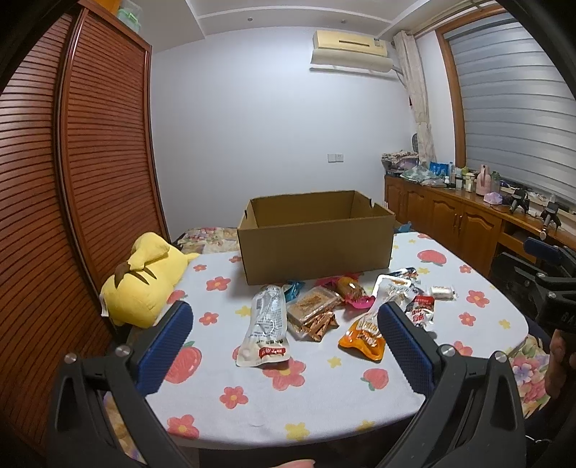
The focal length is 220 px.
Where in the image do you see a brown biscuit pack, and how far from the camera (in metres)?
(313, 306), 0.339 metres

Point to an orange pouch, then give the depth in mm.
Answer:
(363, 333), 278 mm

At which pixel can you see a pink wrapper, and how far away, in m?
(351,293), 0.344 m

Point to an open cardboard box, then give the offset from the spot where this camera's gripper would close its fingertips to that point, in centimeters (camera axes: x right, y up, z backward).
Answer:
[316,248], offset (5.7, 1.6, -28.1)

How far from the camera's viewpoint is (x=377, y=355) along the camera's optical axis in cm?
25.0

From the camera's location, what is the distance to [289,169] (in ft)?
7.120

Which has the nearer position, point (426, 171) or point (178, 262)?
point (178, 262)

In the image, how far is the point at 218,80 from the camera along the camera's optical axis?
1.732 metres

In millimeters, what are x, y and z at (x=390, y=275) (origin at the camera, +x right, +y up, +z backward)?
(207, -73, -403)

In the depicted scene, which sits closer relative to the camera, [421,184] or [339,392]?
[339,392]

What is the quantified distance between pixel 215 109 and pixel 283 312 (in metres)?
2.181

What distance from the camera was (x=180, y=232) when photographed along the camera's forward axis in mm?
2281

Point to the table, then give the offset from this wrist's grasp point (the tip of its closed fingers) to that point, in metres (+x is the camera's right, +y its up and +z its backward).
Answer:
[316,392], offset (0.037, -0.150, -0.086)

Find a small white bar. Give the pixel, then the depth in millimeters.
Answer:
(441, 291), 328 millimeters

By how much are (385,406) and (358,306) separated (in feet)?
0.579

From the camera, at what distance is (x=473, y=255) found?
1.115 m

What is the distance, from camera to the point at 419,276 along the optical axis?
404 millimetres

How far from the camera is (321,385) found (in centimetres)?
22.5

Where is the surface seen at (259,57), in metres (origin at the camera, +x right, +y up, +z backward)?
(-0.275, 1.850, -1.677)

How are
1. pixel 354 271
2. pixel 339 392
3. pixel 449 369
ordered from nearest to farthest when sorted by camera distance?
pixel 449 369 → pixel 339 392 → pixel 354 271

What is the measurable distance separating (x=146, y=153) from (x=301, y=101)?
157.6cm

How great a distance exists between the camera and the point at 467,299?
307mm

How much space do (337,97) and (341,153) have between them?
0.631 meters
